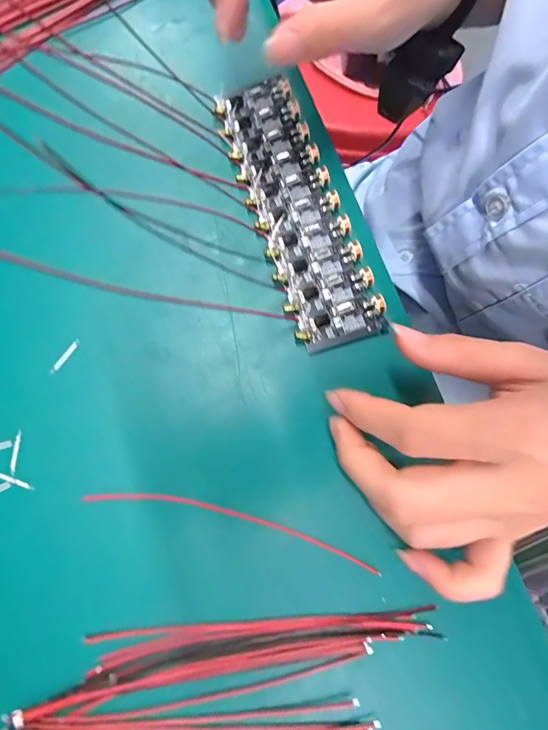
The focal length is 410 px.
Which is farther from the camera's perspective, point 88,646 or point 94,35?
point 94,35

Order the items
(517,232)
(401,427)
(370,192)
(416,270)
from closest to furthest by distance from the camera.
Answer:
(401,427)
(517,232)
(416,270)
(370,192)

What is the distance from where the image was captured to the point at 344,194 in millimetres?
220

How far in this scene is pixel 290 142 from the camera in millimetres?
229

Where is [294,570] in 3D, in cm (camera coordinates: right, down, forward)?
(0.9, 8.6, 17.7)

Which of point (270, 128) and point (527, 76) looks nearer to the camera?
point (527, 76)

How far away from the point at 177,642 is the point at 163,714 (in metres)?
0.024

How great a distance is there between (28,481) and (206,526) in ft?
0.264

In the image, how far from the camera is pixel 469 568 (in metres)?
0.157

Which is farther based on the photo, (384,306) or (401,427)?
(384,306)

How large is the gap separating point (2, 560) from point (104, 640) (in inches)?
2.12

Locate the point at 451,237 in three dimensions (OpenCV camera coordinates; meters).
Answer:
(0.105, -0.076, 0.240)

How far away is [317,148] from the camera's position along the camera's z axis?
224 millimetres

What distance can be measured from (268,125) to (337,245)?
0.274 ft

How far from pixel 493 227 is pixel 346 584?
0.189 m

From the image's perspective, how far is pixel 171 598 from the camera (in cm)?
17.4

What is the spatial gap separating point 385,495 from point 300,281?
111 millimetres

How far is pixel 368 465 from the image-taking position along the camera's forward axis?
0.519 feet

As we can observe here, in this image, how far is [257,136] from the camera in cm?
23.0

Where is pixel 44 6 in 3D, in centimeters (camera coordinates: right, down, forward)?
(-14.3, -22.3, 25.3)

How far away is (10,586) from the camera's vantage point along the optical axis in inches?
6.86

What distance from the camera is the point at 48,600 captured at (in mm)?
173

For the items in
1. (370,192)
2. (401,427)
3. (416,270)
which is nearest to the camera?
(401,427)
